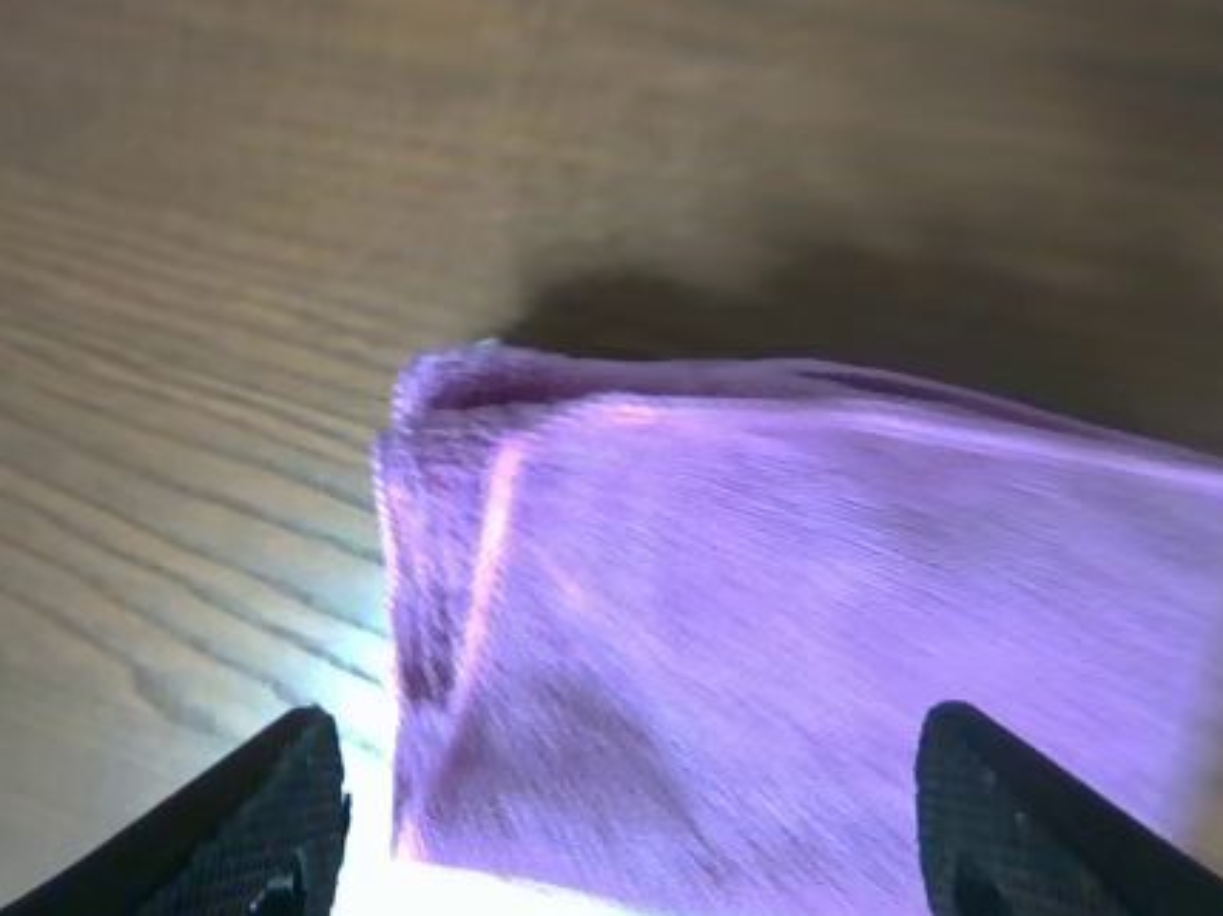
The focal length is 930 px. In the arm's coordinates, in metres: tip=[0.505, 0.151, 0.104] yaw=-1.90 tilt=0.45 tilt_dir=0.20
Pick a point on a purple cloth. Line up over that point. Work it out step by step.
Purple cloth: at (729, 556)
Spot straight below the gripper: (713, 619)
Gap right in the image ≈ 0.003 m
Gap up in the image ≈ 0.012 m
Image right, in the arm's axes = (cos(yaw), sin(yaw)) = (cos(-1.90), sin(-1.90)) = (-0.323, -0.946)
Image up, in the arm's axes = (-sin(yaw), cos(yaw)) = (0.946, -0.323)
Move = gap right × image right + gap up × image up = 0.003 × (-0.323, -0.946) + 0.012 × (0.946, -0.323) = (0.010, -0.007) m
New position = tip + move = (0.505, 0.151) + (0.010, -0.007) = (0.515, 0.144) m
Distance to move = √(0.010² + (-0.007)²) = 0.012 m
Already lined up (within 0.02 m)? 0.012 < 0.02, so yes
